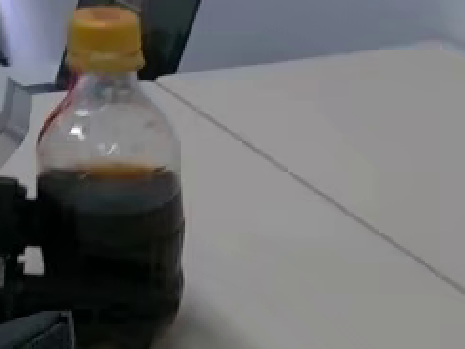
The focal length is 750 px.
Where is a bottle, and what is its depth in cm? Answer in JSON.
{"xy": [107, 147], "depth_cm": 31.3}
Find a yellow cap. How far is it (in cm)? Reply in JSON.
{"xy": [101, 33], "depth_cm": 29.6}
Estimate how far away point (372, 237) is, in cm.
46.5
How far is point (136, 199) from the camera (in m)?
0.319
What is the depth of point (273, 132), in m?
0.600
